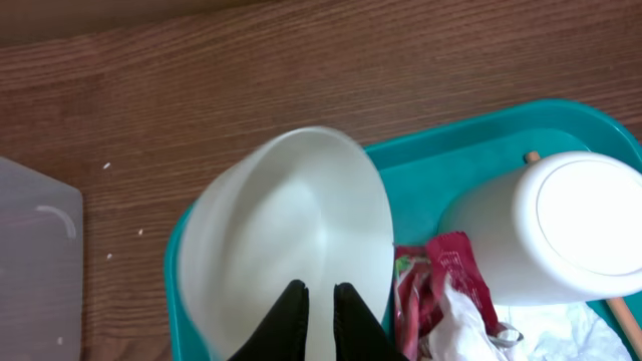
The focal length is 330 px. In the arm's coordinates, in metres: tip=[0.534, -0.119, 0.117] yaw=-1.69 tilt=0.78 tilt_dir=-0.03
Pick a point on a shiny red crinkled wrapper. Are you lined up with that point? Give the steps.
Shiny red crinkled wrapper: pixel (435, 260)
Spot straight below the gripper: (334, 292)
Offset right in the picture ~ 0.053 m
Offset up in the picture ~ 0.016 m
Picture right, in the arm's axes = (cos(yaw), sin(yaw)) = (cos(-1.69), sin(-1.69)) = (-0.119, -0.993)
Picture up, in the arm's axes = (-sin(yaw), cos(yaw)) = (0.993, -0.119)
Move = offset right * picture right + offset up * picture up = 0.053 * (-0.119, -0.993) + 0.016 * (0.993, -0.119) = (0.010, -0.055) m
Goal = tip + move = (0.534, -0.119) + (0.010, -0.055) = (0.544, -0.174) m
Distance to move = sqrt(0.010**2 + (-0.055)**2) = 0.056 m
Lined up (within 0.02 m)? 0.056 >= 0.02, so no
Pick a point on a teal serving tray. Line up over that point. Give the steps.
Teal serving tray: pixel (435, 161)
Spot straight below the gripper: (334, 292)
Offset right in the picture ~ 0.069 m
Offset up in the picture ~ 0.085 m
Picture right, in the arm's axes = (cos(yaw), sin(yaw)) = (cos(-1.69), sin(-1.69)) = (-0.119, -0.993)
Picture up, in the arm's axes = (-sin(yaw), cos(yaw)) = (0.993, -0.119)
Move = offset right * picture right + offset up * picture up = 0.069 * (-0.119, -0.993) + 0.085 * (0.993, -0.119) = (0.076, -0.079) m
Goal = tip + move = (0.534, -0.119) + (0.076, -0.079) = (0.610, -0.198) m
Distance to move = sqrt(0.076**2 + (-0.079)**2) = 0.110 m
Lined up before moving (within 0.02 m)? 0.110 >= 0.02, so no
